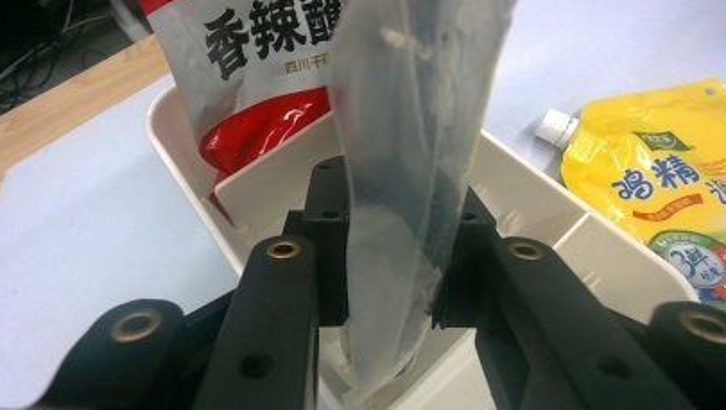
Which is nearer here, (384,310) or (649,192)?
(384,310)

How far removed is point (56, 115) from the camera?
343 millimetres

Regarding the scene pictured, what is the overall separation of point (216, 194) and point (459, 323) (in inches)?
5.55

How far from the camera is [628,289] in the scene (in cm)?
18.4

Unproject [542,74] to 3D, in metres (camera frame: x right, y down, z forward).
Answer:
(0.140, -0.102, 0.305)

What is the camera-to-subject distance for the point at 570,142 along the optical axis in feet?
0.825

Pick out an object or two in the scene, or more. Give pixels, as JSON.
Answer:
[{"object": "bag", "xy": [416, 147]}]

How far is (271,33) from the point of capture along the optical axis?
18.4 cm

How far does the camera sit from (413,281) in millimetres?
85

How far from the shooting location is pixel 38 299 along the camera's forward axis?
0.761 ft

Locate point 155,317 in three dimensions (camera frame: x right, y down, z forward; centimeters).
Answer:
(-3.3, 1.8, 6.1)

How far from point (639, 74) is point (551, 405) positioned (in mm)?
334

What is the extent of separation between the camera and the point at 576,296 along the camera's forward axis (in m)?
0.065

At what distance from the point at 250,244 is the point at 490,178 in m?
0.147

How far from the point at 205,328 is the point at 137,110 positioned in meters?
0.304

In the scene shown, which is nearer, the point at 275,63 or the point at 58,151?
the point at 275,63

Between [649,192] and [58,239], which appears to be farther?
[58,239]

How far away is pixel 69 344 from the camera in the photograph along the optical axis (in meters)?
0.217
